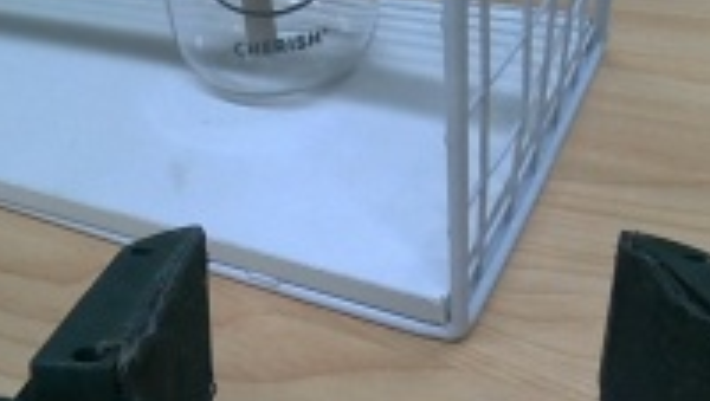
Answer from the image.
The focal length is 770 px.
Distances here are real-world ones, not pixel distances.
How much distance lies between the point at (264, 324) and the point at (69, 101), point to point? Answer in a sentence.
The distance separating the point at (264, 324) and the point at (69, 101) is roughly 12.7 centimeters.
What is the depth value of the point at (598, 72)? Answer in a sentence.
Measured from the camera, the point at (598, 72) is 28.7 centimeters away.
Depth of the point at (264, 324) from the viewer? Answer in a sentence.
The range from the camera to the point at (264, 324) is 21.1 centimeters.
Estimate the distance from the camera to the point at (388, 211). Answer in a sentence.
The point at (388, 211) appears at a camera distance of 21.7 centimeters.
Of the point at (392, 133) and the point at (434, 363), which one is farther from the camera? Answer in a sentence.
Depth comparison of the point at (434, 363) and the point at (392, 133): the farther is the point at (392, 133).
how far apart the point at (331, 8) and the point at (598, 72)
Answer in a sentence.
The straight-line distance between the point at (331, 8) and the point at (598, 72) is 10.7 centimeters.
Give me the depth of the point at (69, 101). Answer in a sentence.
The point at (69, 101) has a depth from the camera of 28.2 centimeters.
